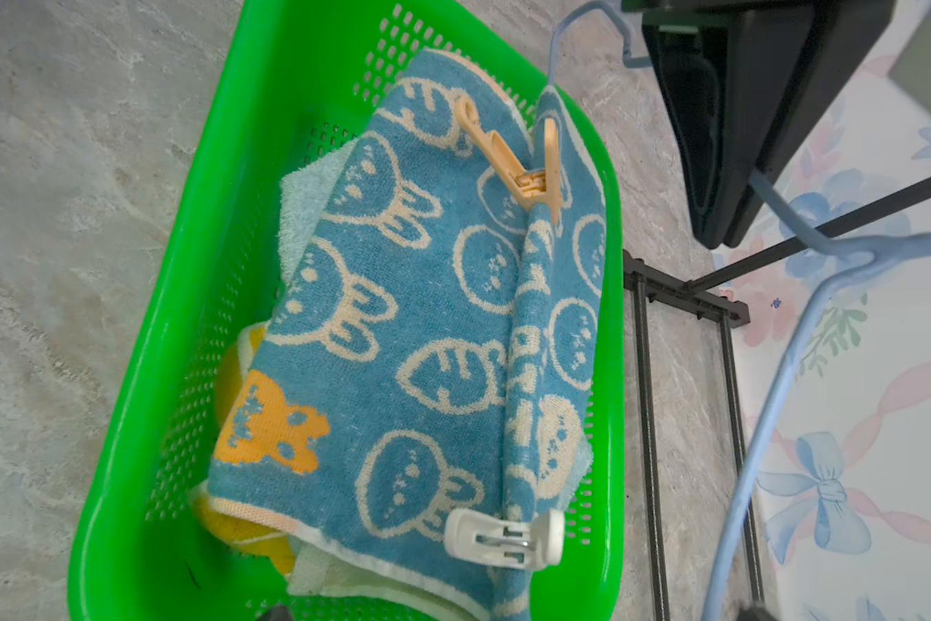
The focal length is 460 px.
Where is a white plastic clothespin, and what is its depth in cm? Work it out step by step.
Location: (503, 538)
Edges: (444, 540), (562, 540)
Size in pixels = 562 - 444 = 118 px
True size: about 3.8 cm
Distance from the camera = focal length * true size / size in pixels = 460 * 3.8 / 118 = 14.8 cm
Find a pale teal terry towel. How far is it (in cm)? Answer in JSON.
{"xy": [305, 192], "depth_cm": 24.5}
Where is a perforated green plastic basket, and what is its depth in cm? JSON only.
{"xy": [110, 528], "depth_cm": 15.0}
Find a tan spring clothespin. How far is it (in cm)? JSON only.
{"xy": [520, 179], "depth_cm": 22.0}
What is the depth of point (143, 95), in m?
0.264
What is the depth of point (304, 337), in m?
0.203
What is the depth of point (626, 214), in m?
0.558
